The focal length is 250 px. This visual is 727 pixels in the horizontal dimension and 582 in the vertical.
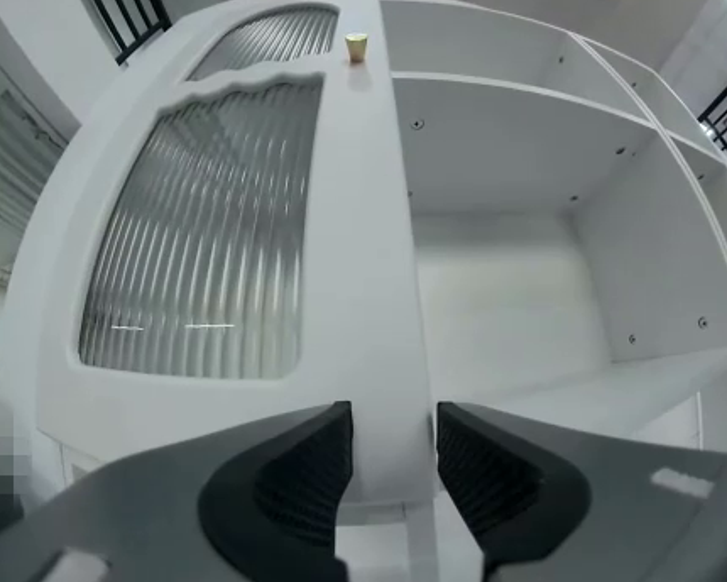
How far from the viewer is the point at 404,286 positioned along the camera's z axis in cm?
11.9

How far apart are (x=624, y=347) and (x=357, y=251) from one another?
479mm

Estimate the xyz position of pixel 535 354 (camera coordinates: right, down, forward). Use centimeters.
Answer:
(26.3, 10.1, 33.6)

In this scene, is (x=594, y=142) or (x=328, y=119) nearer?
(x=328, y=119)

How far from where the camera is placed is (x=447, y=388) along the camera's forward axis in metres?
0.335

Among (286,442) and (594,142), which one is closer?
(286,442)

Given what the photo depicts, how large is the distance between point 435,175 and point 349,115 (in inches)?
8.04

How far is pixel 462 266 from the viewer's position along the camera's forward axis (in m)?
0.385

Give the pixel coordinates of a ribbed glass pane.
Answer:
(207, 229)

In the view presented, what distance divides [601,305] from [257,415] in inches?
20.89

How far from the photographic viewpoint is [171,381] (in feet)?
0.386

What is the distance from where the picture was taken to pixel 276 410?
0.111m

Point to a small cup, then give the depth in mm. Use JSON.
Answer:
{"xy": [355, 49], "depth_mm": 175}

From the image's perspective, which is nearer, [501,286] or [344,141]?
[344,141]

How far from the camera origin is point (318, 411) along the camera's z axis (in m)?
0.097

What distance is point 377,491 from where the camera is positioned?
0.100 metres

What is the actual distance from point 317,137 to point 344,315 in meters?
0.116

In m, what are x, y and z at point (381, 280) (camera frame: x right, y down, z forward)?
(0.008, -0.005, 0.120)

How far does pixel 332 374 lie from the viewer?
0.112 m
